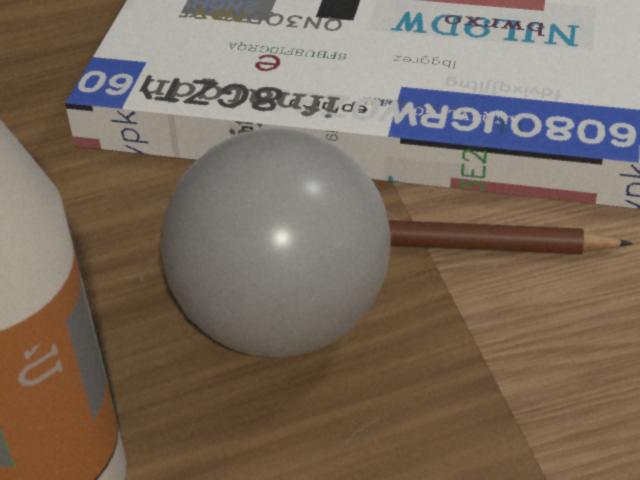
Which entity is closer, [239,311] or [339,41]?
[239,311]

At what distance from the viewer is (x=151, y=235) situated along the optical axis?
401 millimetres

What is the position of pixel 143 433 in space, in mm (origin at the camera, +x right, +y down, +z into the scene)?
(-51, 55, 341)

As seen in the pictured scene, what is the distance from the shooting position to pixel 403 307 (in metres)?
0.373

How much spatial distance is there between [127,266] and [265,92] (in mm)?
81

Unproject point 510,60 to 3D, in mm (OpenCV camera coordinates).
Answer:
(69, -65, 429)

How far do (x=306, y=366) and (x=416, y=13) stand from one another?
0.163 meters

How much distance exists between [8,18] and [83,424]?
258mm

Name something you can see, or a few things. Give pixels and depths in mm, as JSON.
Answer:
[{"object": "pen", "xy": [499, 237], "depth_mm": 383}]

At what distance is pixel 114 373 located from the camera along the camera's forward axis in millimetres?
358

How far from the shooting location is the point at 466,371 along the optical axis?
35.3 cm

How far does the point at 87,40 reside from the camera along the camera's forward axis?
0.487 metres

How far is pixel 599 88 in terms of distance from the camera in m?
0.415

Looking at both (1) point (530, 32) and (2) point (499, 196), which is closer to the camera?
(2) point (499, 196)

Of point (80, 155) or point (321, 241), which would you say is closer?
point (321, 241)

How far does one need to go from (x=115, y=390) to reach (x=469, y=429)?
0.343 feet

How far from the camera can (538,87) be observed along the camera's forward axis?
417 millimetres

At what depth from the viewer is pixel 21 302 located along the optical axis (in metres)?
0.259
